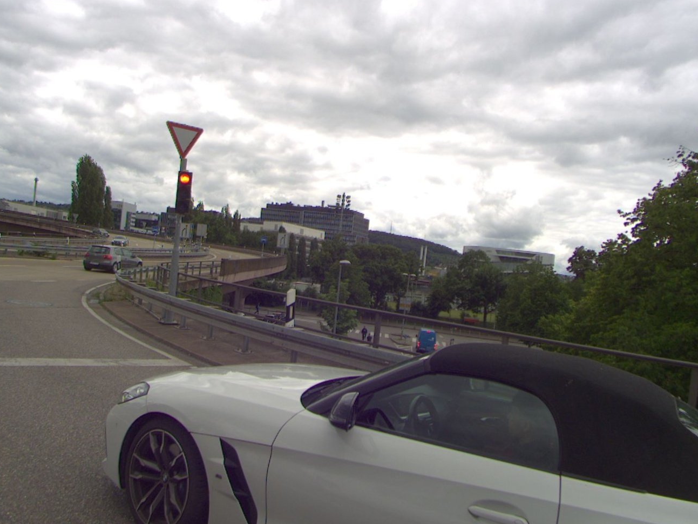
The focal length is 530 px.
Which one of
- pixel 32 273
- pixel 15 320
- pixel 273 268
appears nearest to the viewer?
pixel 15 320

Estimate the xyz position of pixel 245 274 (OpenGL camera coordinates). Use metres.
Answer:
(-8.06, -0.96, -41.01)

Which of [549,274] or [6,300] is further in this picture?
[549,274]

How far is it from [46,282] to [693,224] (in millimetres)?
21036

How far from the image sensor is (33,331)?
29.4 ft

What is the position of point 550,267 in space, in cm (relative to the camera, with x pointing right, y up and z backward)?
(1991, -56, -5385)

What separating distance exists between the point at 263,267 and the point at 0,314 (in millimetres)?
36763

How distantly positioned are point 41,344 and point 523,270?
60.1m

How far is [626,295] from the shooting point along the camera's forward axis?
18.6 meters

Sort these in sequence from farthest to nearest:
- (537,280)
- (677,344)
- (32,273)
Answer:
(537,280) > (32,273) > (677,344)

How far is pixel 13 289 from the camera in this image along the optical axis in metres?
15.6

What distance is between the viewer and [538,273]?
199ft

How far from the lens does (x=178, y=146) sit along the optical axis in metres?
11.8

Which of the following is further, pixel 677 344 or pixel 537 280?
pixel 537 280

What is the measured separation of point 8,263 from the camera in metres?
26.7

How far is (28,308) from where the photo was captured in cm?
1173

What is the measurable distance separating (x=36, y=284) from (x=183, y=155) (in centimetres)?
994

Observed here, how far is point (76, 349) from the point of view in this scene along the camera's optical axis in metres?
7.91

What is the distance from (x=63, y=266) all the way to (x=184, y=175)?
72.8 feet

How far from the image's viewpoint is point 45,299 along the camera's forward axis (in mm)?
14374

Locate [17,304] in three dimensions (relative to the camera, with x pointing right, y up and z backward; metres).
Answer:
(-7.93, -0.98, -12.33)

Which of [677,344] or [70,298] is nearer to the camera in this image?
[677,344]

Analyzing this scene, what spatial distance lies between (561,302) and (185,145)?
46831 millimetres
